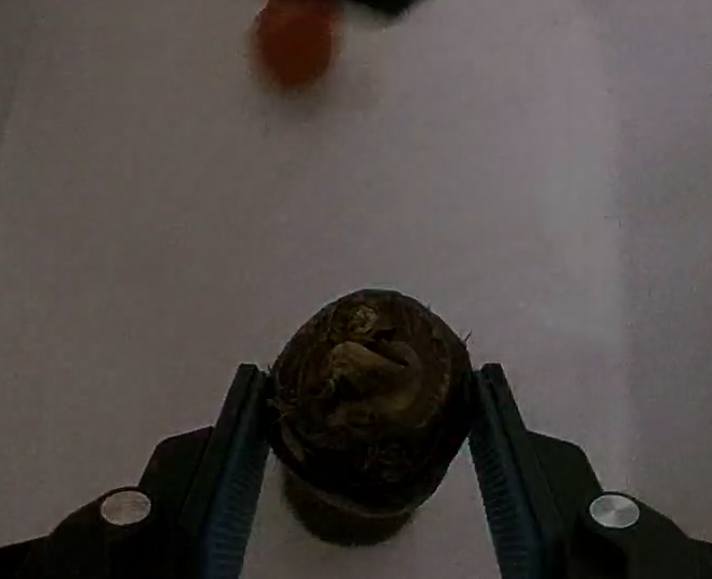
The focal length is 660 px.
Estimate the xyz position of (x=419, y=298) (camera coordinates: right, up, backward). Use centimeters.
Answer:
(2.2, -0.3, -22.9)

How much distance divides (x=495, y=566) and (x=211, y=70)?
8.20 inches

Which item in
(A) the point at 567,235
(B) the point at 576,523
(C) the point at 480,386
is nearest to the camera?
(B) the point at 576,523

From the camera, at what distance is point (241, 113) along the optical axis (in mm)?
237

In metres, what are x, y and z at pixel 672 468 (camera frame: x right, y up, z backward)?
(0.108, -0.064, -0.203)

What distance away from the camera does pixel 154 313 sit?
0.715 feet

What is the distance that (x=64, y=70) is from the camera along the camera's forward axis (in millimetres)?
233

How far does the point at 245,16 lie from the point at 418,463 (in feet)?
0.663

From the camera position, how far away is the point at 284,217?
0.755 feet

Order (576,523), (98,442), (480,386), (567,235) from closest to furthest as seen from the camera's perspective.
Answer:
1. (576,523)
2. (480,386)
3. (98,442)
4. (567,235)

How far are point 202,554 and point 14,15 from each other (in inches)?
9.06

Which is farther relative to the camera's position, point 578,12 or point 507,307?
point 578,12

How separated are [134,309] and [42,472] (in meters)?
0.066

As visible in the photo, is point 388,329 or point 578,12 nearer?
point 388,329

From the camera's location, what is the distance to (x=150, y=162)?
0.752 ft

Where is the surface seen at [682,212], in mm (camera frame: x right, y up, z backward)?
(111, 24, -205)

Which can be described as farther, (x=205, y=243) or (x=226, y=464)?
(x=205, y=243)

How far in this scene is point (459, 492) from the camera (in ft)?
0.699

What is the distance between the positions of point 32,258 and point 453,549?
0.578 feet

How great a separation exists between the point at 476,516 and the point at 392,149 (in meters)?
0.134

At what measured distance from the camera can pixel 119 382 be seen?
211 mm

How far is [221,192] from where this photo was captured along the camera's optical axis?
0.754 ft

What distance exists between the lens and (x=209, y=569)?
73mm
